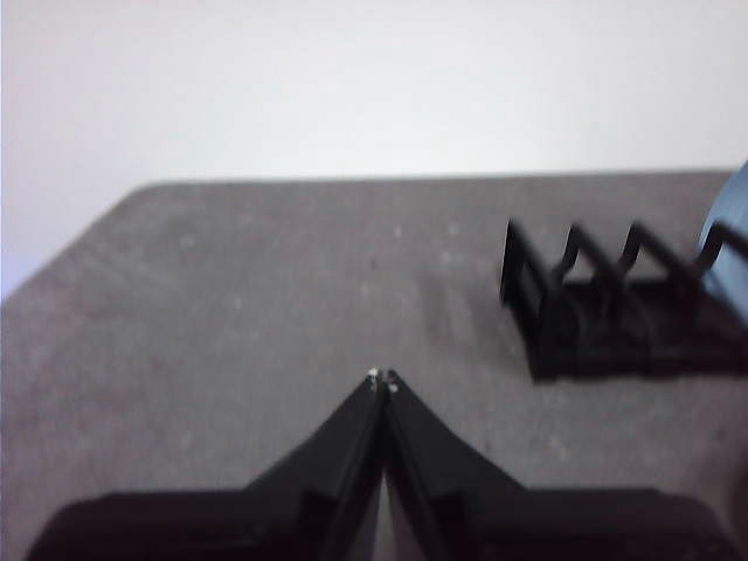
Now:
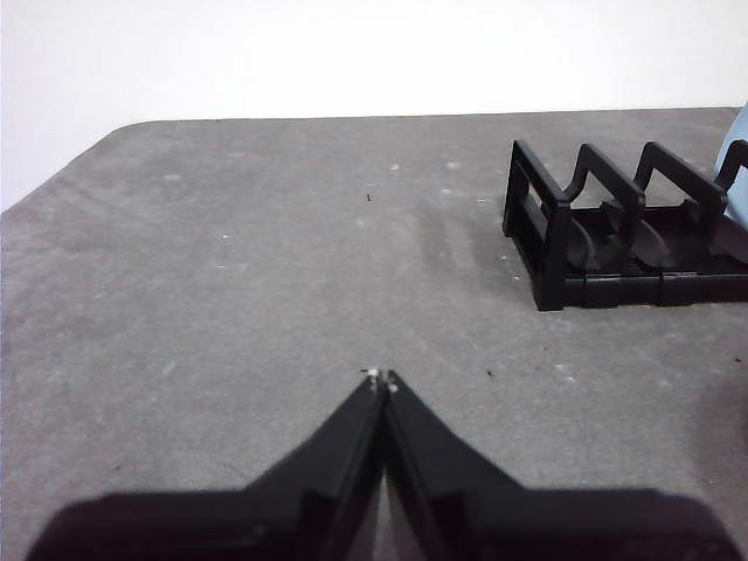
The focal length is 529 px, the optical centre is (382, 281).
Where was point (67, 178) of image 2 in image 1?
[87, 242]
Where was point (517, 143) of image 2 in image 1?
[512, 221]
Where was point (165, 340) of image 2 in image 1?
[183, 411]
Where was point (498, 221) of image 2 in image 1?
[496, 290]
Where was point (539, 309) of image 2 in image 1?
[534, 381]
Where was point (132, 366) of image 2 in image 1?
[153, 438]
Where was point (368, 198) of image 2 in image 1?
[373, 264]
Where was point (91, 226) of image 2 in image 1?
[112, 292]
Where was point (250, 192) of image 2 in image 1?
[262, 257]
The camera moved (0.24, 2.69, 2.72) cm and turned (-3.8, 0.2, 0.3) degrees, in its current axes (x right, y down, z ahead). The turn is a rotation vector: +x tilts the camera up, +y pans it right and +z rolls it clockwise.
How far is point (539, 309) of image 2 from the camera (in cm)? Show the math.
In image 1: (534, 381)
Lens distortion: small
Corrected for the turn = (534, 381) rotated by (3.8, -0.2, -0.3) degrees = (531, 344)
Shift in y = 344 − 309 = 35 px
Pixels from centre = 344 − 281 = 63 px
Depth = (focal length × move down − pixels from centre × move ahead) ÷ shift = (529 × 2.69 − 63 × 2.72) ÷ 35 = (1423.01 − 171.36) ÷ 35 = 1251.65 ÷ 35 = 35.8 cm
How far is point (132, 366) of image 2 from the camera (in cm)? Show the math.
In image 1: (153, 438)
Lens distortion: small
Corrected for the turn = (153, 438) rotated by (3.8, -0.2, -0.3) degrees = (156, 402)
Shift in y = 402 − 366 = 36 px
Pixels from centre = 402 − 281 = 121 px
Depth = (focal length × move down − pixels from centre × move ahead) ÷ shift = (529 × 2.69 − 121 × 2.72) ÷ 36 = (1423.01 − 329.12) ÷ 36 = 1093.89 ÷ 36 = 30.4 cm
